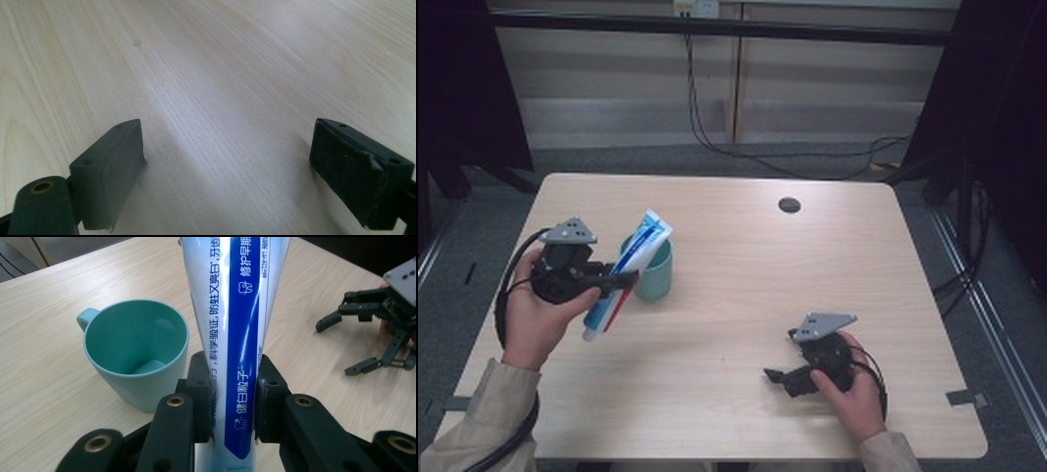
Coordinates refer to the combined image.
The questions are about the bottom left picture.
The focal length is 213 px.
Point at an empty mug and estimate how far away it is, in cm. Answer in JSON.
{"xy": [135, 351], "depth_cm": 24.9}
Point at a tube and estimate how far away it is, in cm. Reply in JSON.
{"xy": [235, 335], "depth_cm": 8.1}
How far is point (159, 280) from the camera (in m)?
0.384
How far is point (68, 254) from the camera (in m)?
1.415
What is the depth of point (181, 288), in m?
0.378
